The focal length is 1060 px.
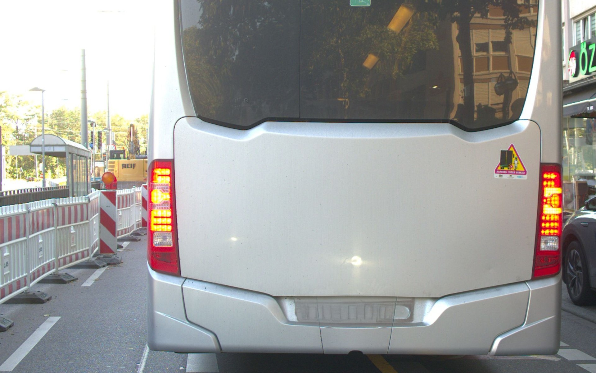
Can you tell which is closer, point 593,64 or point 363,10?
point 363,10

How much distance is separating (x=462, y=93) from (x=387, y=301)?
128 centimetres

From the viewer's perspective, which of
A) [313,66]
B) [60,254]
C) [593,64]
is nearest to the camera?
[313,66]

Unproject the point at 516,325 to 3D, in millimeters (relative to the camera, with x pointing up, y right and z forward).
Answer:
(-830, 1292, 6224)

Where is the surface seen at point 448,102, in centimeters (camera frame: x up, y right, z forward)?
(47, 89, 621)

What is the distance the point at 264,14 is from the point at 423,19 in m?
0.92

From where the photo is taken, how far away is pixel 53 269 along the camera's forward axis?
44.6 ft

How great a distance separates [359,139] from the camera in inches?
243

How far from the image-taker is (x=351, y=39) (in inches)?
245

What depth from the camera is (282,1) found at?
614 centimetres

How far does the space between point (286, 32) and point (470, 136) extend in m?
1.23

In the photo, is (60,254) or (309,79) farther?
(60,254)

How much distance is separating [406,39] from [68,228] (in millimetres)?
9304

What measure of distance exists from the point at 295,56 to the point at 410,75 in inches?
26.9

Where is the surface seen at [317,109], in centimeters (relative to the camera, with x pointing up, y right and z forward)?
(42, 13, 621)

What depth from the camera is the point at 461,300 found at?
20.3ft

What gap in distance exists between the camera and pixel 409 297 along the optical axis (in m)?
6.23

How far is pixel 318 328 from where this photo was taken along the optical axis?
623cm

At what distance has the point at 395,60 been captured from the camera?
20.3 feet

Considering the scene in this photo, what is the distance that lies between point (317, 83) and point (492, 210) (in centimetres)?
126

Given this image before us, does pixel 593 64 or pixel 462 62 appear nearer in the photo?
pixel 462 62

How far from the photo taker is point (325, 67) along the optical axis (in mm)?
6202

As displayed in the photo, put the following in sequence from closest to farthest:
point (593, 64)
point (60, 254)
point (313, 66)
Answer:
point (313, 66), point (60, 254), point (593, 64)
